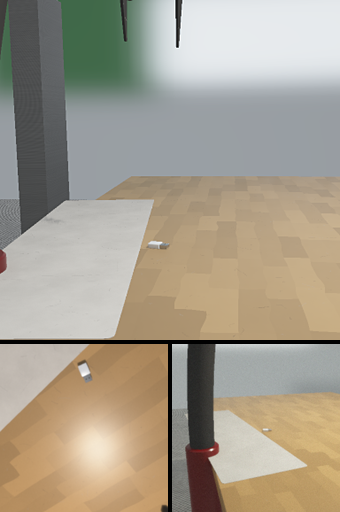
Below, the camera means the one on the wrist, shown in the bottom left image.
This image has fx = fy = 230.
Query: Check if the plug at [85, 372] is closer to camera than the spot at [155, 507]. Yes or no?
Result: yes
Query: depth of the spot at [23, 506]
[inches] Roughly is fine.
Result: The camera is 19 in from the spot at [23, 506].
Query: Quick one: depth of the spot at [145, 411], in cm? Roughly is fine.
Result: It's roughly 40 cm from the lens.
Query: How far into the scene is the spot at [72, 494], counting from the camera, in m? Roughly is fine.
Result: About 0.46 m from the camera.
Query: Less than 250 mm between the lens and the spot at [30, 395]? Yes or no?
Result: no
